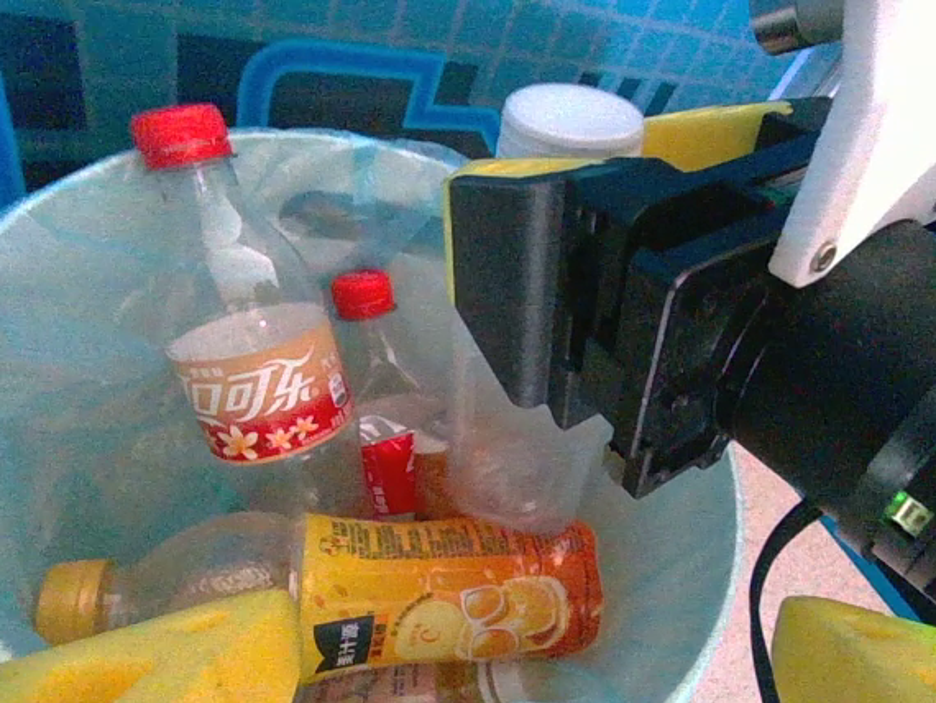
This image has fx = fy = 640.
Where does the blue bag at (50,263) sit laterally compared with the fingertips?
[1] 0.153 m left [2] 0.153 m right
[1]
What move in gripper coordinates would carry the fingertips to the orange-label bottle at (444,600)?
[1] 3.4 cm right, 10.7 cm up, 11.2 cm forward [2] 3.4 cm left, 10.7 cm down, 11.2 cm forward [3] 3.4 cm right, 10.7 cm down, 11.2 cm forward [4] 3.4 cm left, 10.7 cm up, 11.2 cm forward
[2]
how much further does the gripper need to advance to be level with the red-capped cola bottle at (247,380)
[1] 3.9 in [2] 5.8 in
[2]
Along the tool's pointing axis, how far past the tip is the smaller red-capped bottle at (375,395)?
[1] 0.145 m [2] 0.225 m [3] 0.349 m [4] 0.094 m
[2]
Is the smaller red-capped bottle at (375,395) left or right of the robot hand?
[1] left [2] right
[1]
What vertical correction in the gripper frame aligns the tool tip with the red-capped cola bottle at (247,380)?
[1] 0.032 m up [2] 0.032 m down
[2]
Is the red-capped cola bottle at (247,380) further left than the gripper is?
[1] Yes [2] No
[1]
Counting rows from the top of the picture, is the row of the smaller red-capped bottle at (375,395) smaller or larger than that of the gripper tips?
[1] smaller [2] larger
[1]
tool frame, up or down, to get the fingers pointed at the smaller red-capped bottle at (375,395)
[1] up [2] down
[2]
